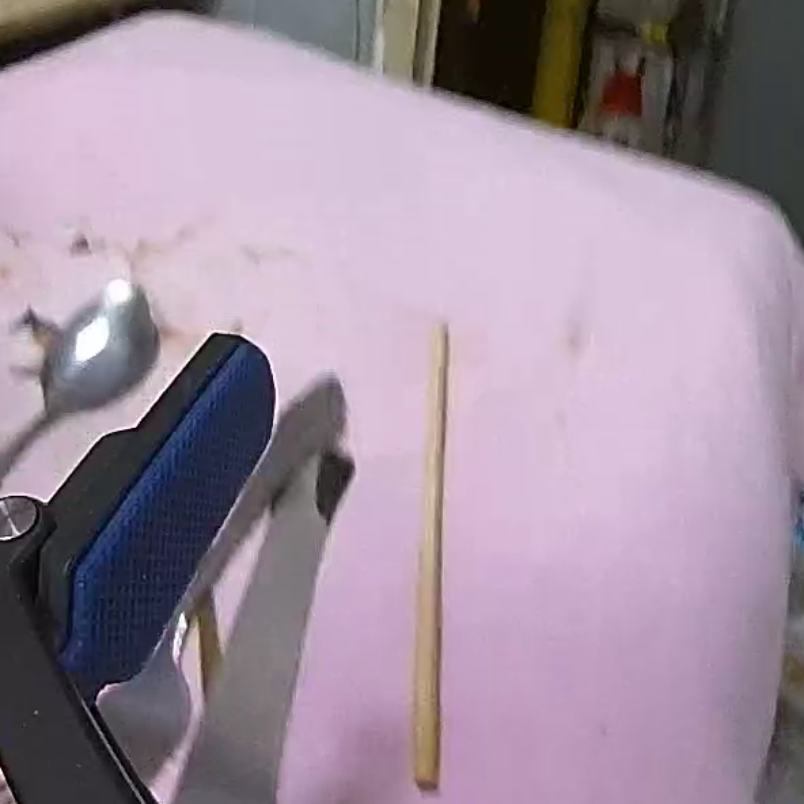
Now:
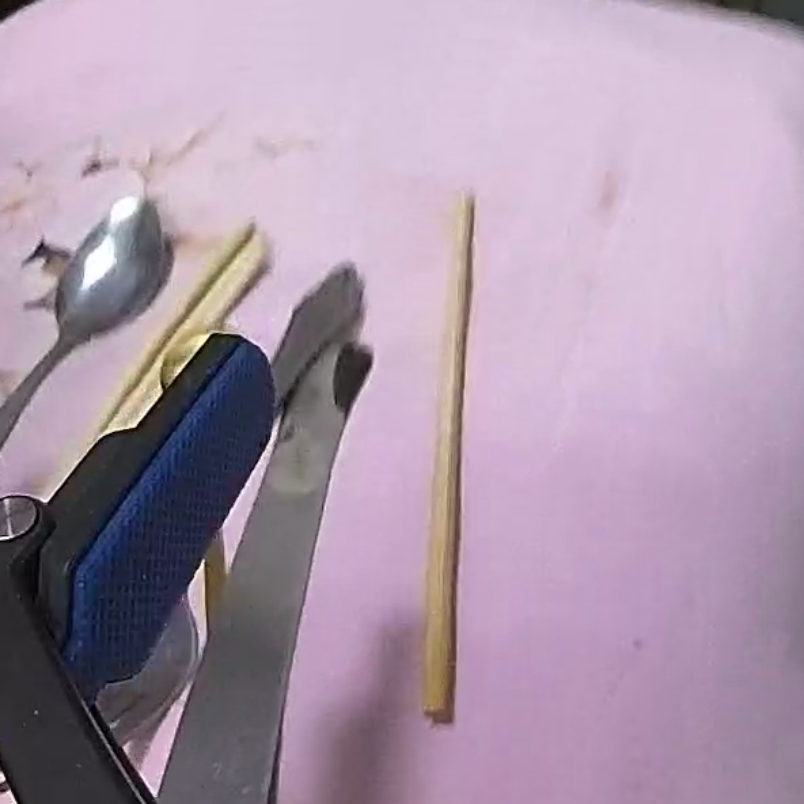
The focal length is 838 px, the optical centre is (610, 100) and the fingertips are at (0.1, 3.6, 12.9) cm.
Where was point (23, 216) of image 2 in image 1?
[10, 283]
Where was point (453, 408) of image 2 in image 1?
[432, 519]
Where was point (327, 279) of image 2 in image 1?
[311, 388]
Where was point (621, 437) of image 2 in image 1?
[587, 556]
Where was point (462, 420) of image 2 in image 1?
[441, 530]
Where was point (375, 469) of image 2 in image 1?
[359, 572]
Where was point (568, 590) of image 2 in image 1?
[541, 682]
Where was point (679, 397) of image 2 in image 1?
[638, 523]
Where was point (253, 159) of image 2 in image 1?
[239, 262]
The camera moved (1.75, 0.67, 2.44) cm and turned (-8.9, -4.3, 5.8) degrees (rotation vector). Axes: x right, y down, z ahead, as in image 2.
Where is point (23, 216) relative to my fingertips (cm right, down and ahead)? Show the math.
Same point in image 1: (10, 283)
Lens distortion: large, but it mostly cancels out here
With the camera's turn undone = (10, 283) rotated by (8.9, 4.3, -5.8) degrees = (127, 197)
Parallax in x = 127 − 23 = 104 px
Pixels from centre = 127 − 610 = -483 px
Depth = (focal length × move right − pixels from centre × move ahead) / parallax = (838 × 1.75 − (-483) × 2.44) / 104 = (1466.5 − (-1178.52)) / 104 = 2645.02 / 104 = 25.4 cm
Right of the camera ≈ -21.9 cm
Down from the camera ≈ 4.3 cm
Offset = (right, down, depth) − fingertips = (-21.9, 4.3, 25.4) − (0.1, 3.6, 12.9) = (-22.0, 0.7, 12.5) cm
Between the fingers? no
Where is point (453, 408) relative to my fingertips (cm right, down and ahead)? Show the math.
Same point in image 1: (432, 519)
Lens distortion: large, but it mostly cancels out here
With the camera's turn undone = (432, 519) rotated by (8.9, 4.3, -5.8) degrees = (539, 375)
Parallax in x = 539 − 453 = 86 px
Pixels from centre = 539 − 610 = -71 px
Depth = (focal length × move right − pixels from centre × move ahead) / parallax = (838 × 1.75 − (-71) × 2.44) / 86 = (1466.5 − (-173.24)) / 86 = 1639.74 / 86 = 19.1 cm
Right of the camera ≈ -3.8 cm
Down from the camera ≈ 7.5 cm
Offset = (right, down, depth) − fingertips = (-3.8, 7.5, 19.1) − (0.1, 3.6, 12.9) = (-3.9, 3.9, 6.2) cm
Between the fingers? no
